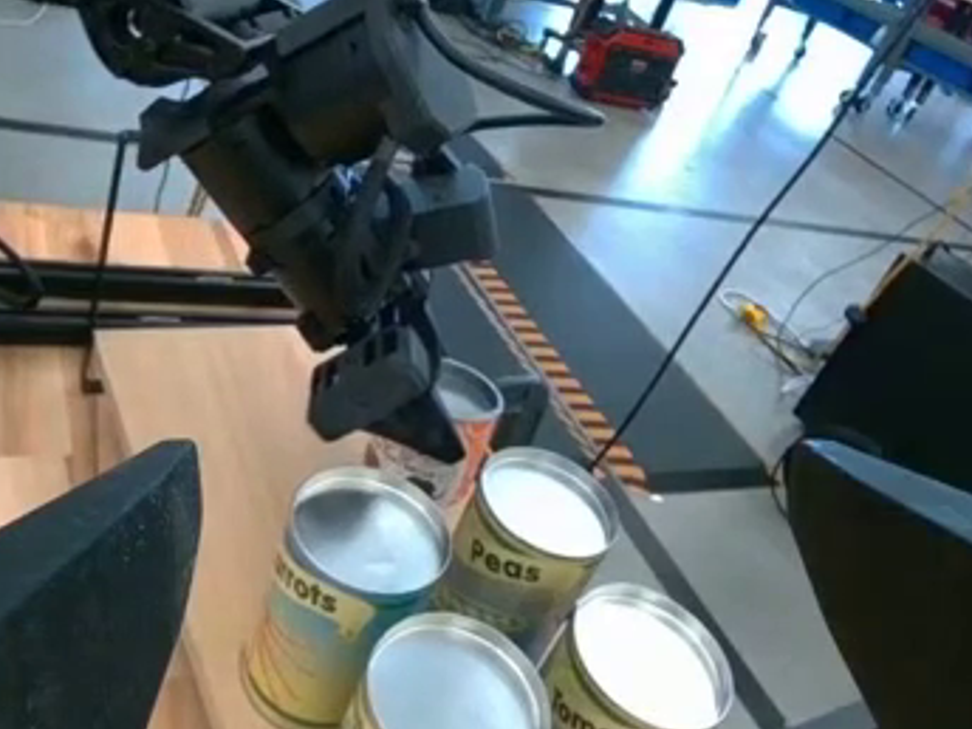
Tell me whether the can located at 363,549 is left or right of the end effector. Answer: Left, I think.
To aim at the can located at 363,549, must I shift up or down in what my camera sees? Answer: Down.
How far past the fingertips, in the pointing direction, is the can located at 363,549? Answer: It's 21.3 cm.
